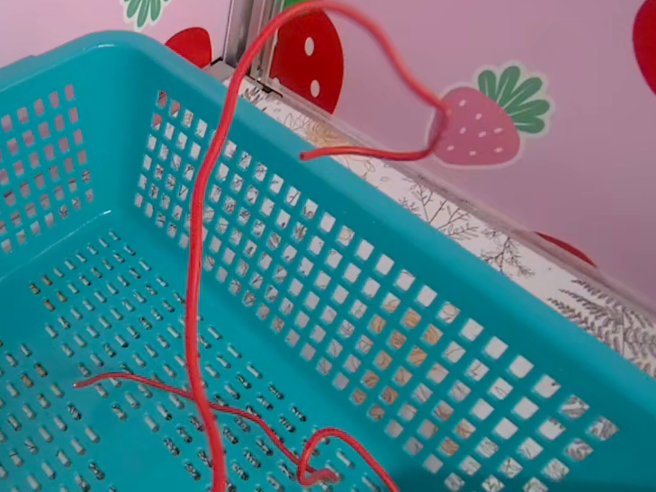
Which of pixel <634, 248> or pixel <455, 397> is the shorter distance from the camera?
pixel <455, 397>
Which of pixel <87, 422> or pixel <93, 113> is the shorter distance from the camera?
pixel <87, 422>
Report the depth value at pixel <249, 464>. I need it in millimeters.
302
